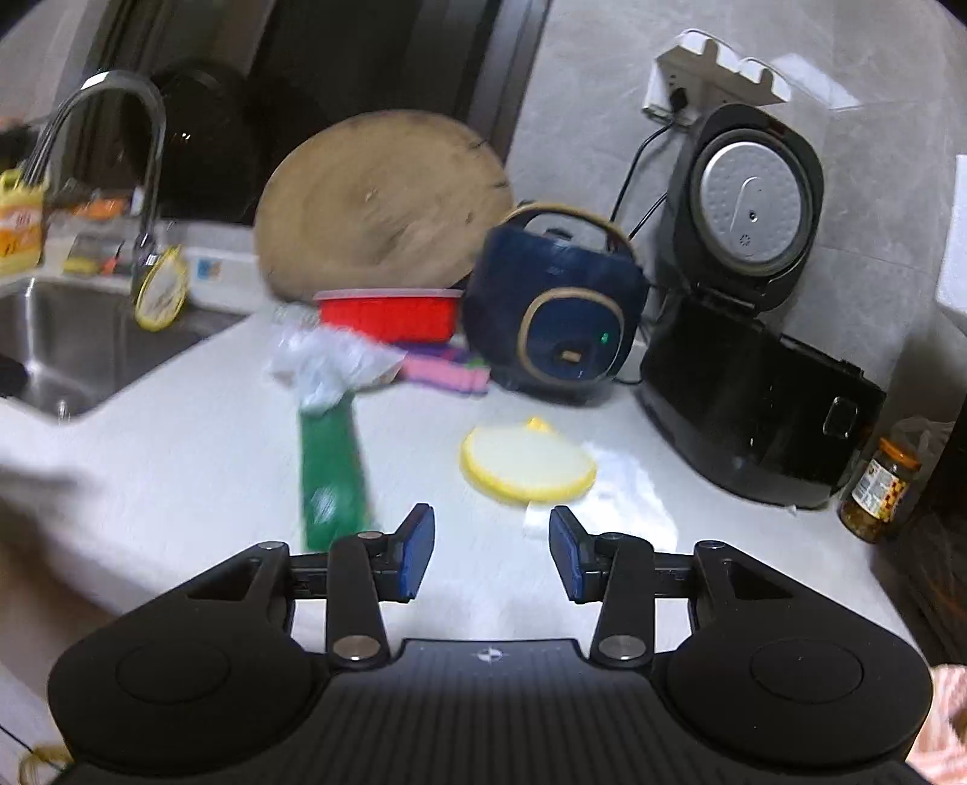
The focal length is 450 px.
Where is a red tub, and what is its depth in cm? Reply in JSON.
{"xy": [390, 311], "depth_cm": 48.0}
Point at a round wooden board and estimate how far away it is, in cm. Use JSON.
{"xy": [380, 205], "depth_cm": 59.0}
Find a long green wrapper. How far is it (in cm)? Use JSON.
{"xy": [331, 476], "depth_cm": 24.5}
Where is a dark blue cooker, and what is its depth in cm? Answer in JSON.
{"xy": [556, 301], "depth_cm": 45.0}
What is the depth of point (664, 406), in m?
0.500
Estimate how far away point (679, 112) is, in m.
0.560
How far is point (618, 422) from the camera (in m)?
0.527
